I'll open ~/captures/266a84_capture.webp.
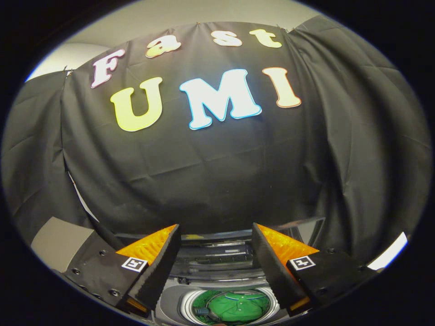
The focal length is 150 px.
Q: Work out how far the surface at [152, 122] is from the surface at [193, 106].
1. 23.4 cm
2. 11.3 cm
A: 1
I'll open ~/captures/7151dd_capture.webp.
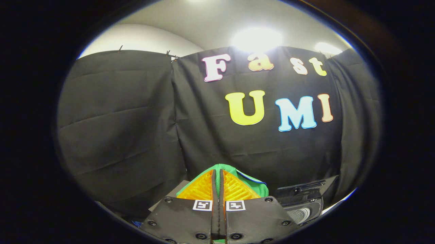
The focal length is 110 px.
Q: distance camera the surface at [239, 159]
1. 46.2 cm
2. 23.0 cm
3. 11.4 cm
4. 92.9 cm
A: 4
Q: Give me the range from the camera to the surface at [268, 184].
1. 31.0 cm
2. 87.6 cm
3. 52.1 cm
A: 2
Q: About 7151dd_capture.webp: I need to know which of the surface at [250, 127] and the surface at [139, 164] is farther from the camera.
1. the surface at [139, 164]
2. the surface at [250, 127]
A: 2
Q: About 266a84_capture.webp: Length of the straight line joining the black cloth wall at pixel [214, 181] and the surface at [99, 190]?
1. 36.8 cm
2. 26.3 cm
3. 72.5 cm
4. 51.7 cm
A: 3
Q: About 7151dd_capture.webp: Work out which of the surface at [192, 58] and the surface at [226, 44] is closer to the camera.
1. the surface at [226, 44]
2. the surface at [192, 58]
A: 2
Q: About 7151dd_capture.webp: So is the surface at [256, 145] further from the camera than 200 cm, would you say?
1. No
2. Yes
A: 1
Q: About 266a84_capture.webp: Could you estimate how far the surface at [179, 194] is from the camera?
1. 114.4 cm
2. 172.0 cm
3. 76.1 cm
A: 3
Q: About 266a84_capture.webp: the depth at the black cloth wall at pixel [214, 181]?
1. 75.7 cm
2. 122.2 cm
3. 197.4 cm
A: 1
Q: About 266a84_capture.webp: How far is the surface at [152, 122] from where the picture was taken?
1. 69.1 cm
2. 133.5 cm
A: 1
